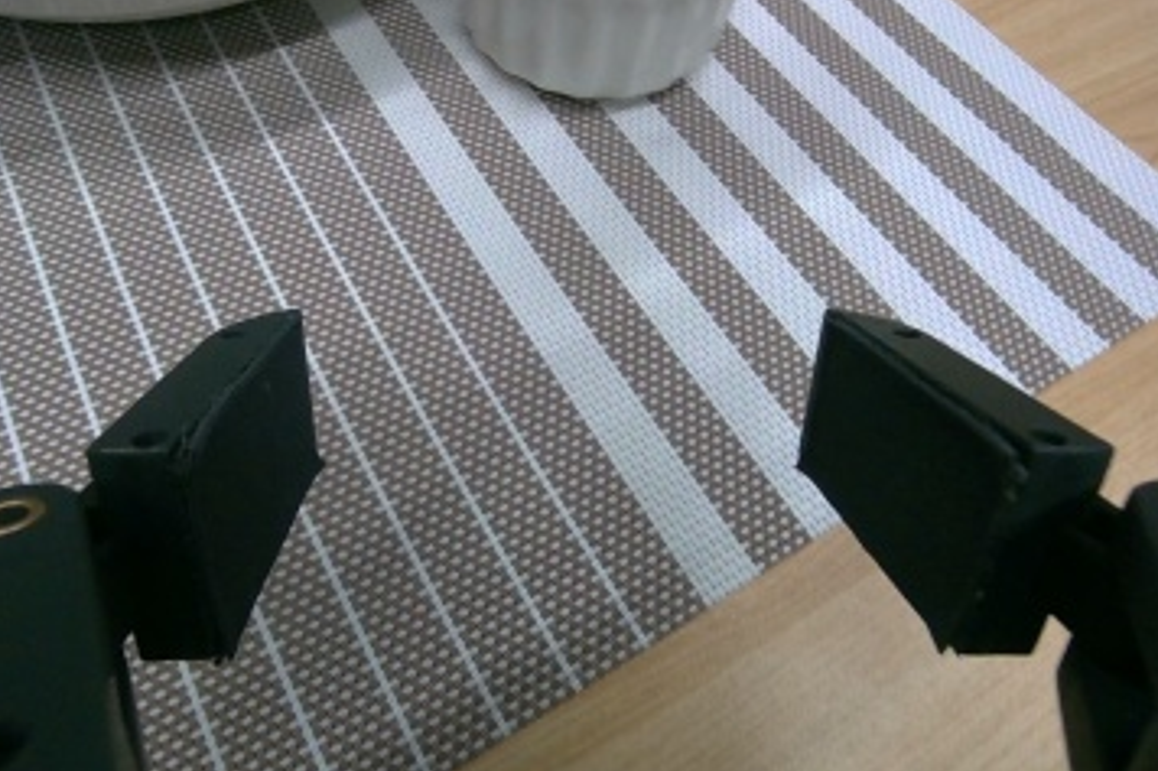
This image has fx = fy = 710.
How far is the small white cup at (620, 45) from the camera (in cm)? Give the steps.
Real size ≈ 5.2 cm
Edge pixels: (479, 45), (710, 45)
Size in pixels = 710 − 479 = 231 px
Distance from the camera = focal length × real size ÷ size in pixels = 710 × 5.2 ÷ 231 = 16.0 cm
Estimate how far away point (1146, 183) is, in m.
0.161
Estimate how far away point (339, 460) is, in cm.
12.3
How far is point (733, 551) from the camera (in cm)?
12.0
